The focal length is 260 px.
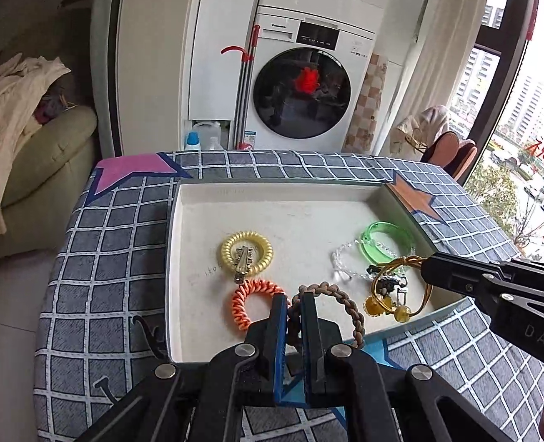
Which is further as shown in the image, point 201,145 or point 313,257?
point 201,145

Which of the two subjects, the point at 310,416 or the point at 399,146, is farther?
the point at 399,146

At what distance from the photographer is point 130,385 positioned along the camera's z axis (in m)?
0.148

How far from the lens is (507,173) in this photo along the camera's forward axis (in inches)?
128.88

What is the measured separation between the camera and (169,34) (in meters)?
0.654

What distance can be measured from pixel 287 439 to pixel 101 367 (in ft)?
0.516

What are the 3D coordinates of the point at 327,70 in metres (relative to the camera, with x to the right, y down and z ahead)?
(0.251, -0.738, 1.079)

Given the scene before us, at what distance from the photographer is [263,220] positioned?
303 mm

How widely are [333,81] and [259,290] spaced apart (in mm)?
1216

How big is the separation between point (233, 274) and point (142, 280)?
0.090 metres

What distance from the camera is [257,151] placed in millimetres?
433

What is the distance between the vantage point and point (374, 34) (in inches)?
37.64

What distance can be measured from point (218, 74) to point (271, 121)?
0.360 m

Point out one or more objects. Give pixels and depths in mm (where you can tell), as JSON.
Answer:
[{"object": "gold elastic", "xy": [396, 291], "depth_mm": 245}, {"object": "brown braided bracelet", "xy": [344, 310]}]

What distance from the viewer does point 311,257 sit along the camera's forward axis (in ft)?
0.883

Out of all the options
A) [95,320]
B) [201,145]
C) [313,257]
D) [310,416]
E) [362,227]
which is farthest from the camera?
[201,145]

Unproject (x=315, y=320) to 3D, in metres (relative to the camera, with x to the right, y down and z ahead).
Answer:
(0.017, 0.039, 0.094)

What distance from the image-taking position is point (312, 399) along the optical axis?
6.2 cm
